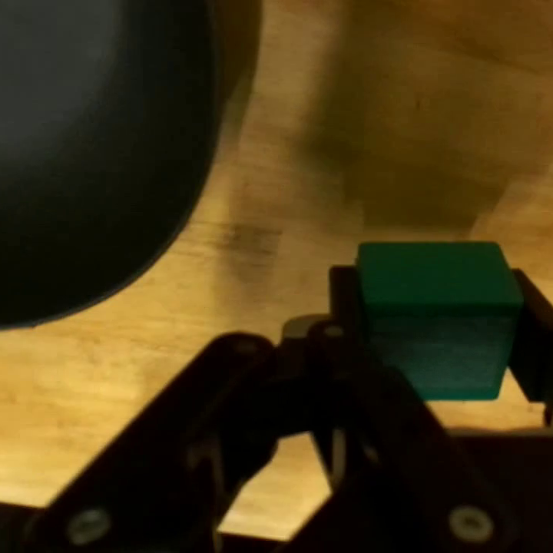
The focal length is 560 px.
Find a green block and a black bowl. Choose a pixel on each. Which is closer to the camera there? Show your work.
Green block: at (438, 330), depth ≈ 14.5 cm
Black bowl: at (12, 207), depth ≈ 19.1 cm
Compare the depths: 14.5 < 19.1
Closer: green block
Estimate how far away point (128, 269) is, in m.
0.163
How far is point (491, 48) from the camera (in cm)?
18.1
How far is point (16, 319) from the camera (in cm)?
17.1
